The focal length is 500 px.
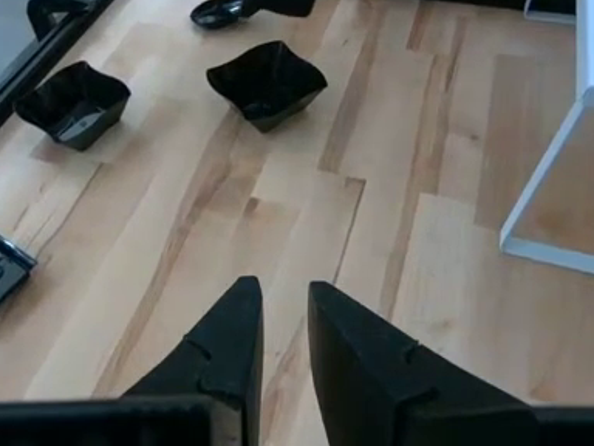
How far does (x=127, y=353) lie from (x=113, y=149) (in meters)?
0.20

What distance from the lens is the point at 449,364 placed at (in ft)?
0.24

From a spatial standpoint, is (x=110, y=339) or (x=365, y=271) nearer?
(x=110, y=339)

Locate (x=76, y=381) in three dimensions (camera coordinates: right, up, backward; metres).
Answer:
(-0.150, -0.108, -0.327)

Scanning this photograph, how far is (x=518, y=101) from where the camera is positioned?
1.573ft

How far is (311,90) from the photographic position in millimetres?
458

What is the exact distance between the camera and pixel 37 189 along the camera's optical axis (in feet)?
1.39

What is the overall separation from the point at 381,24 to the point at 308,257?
307 millimetres

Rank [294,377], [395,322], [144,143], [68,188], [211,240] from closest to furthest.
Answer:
[294,377]
[395,322]
[211,240]
[68,188]
[144,143]

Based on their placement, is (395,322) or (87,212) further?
(87,212)

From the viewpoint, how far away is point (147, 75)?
51.3 centimetres

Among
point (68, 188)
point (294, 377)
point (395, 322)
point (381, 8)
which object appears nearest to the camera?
point (294, 377)

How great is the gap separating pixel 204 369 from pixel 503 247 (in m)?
0.36

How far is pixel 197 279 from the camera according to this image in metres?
0.37

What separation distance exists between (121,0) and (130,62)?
0.13 metres

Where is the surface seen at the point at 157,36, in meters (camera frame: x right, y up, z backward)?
(-0.160, 0.212, -0.551)

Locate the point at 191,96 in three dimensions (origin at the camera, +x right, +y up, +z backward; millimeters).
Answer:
(-107, 126, -491)

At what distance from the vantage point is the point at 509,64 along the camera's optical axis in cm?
51.0

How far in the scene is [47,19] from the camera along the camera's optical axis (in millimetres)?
553

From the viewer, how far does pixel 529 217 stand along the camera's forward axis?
40.5cm

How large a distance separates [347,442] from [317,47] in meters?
0.50

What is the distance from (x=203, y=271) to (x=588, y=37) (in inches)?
11.08

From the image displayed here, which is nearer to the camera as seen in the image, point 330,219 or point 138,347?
point 138,347
